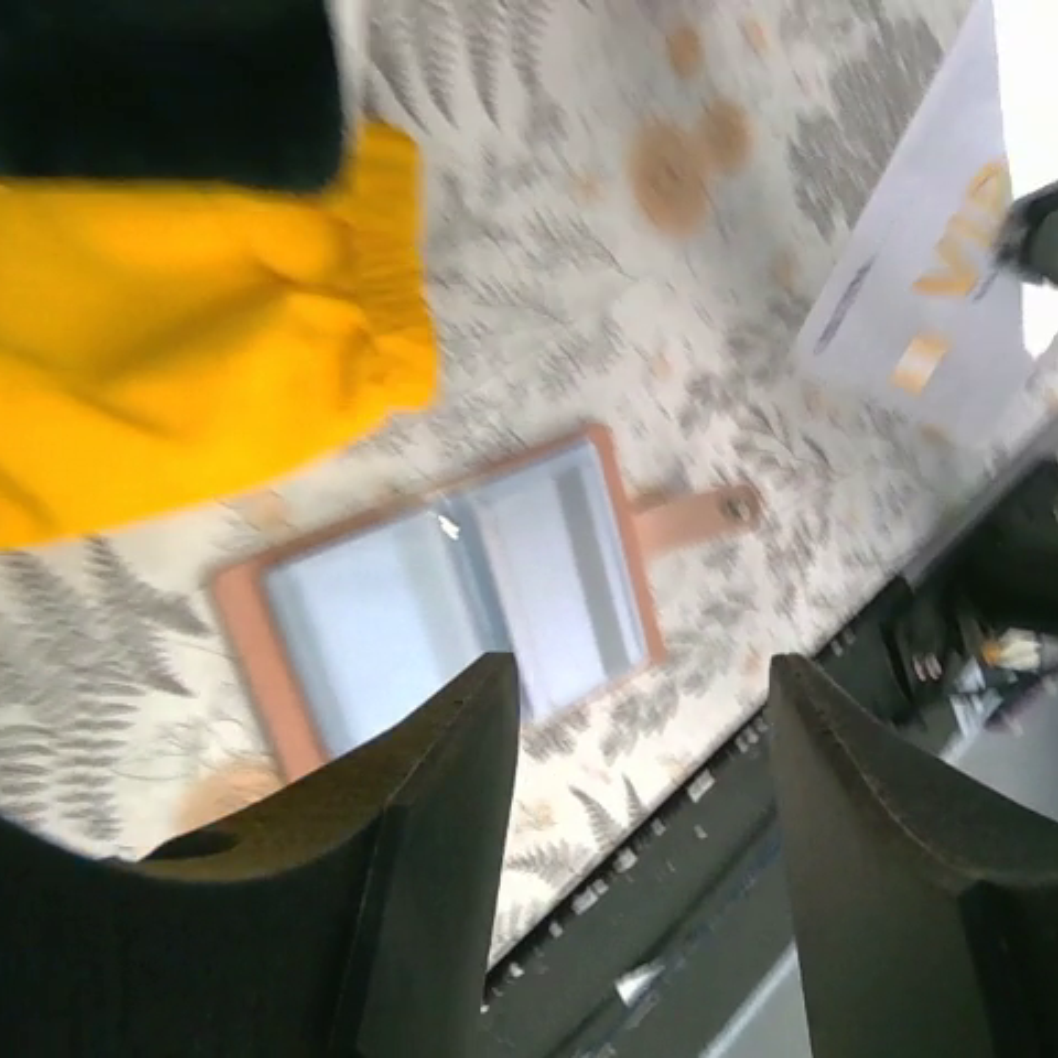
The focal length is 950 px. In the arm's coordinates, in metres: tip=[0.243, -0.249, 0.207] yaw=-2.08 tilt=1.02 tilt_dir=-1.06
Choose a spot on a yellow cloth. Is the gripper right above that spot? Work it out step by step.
Yellow cloth: pixel (36, 362)
Spot straight below the gripper: (251, 570)
Gap right in the image: about -0.059 m
Gap up in the image: about 0.057 m
Image right, in the arm's axes = (cos(yaw), sin(yaw)) = (cos(-2.08), sin(-2.08)) = (-0.487, -0.873)
Image up, in the arm's axes = (-sin(yaw), cos(yaw)) = (0.873, -0.487)
Move = gap right * image right + gap up * image up = -0.059 * (-0.487, -0.873) + 0.057 * (0.873, -0.487) = (0.078, 0.024) m
New position = tip + move = (0.243, -0.249) + (0.078, 0.024) = (0.321, -0.225) m
Length of the move = sqrt(0.078^2 + 0.024^2) = 0.082 m
Lined up (within 0.02 m)? 0.082 >= 0.02, so no
